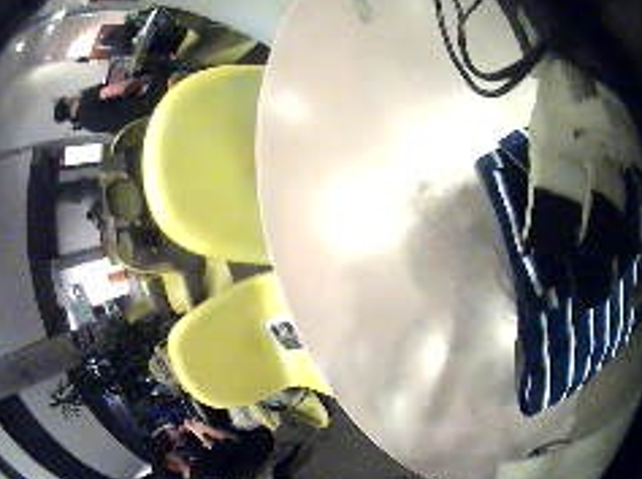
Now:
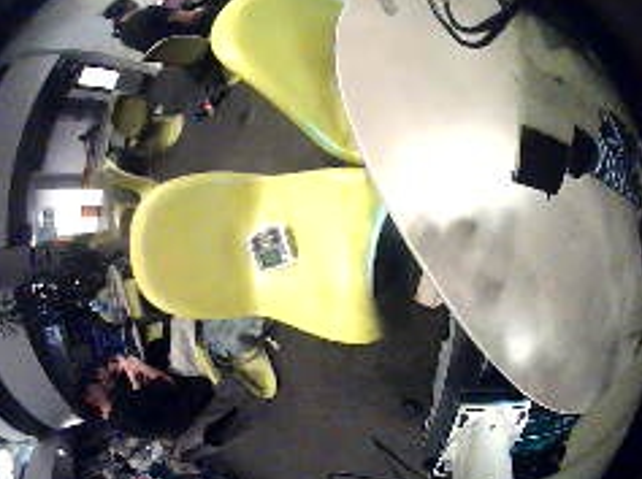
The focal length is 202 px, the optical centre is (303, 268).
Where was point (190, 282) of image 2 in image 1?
[231, 382]
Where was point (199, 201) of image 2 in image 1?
[216, 321]
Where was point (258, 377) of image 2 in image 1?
[311, 411]
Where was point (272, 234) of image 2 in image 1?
[286, 326]
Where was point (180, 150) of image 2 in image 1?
hidden
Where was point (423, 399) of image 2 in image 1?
hidden
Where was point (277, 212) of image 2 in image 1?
[285, 304]
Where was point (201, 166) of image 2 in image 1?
hidden
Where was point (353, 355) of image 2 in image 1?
hidden
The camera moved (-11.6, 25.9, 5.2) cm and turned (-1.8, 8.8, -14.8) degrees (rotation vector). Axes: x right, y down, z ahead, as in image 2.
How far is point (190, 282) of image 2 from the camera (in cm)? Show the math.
Match in image 1: (231, 382)
Lens distortion: too large to triangulate
Estimated depth ~ 55.9 cm
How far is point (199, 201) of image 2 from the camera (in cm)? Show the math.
Match in image 1: (216, 321)
Lens distortion: too large to triangulate
Estimated depth ~ 52.9 cm
